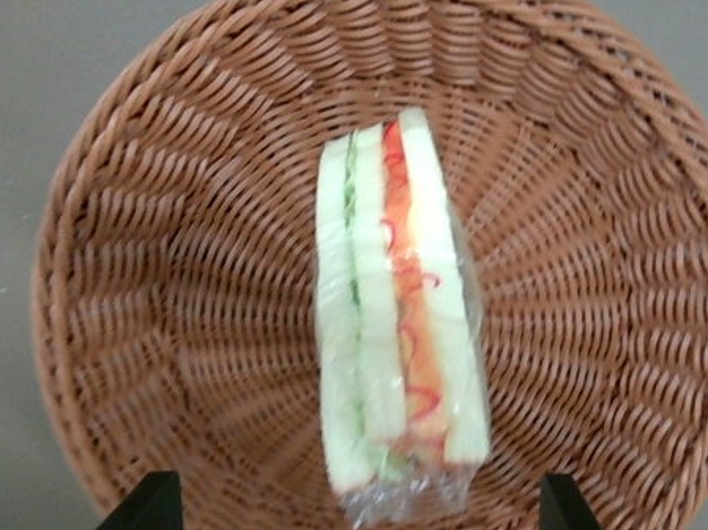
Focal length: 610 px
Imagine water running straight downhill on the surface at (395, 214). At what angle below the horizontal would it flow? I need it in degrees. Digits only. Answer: 40
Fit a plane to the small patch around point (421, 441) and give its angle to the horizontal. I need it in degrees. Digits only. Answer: 10
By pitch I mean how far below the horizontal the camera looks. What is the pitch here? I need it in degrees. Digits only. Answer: 81
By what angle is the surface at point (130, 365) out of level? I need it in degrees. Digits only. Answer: 60
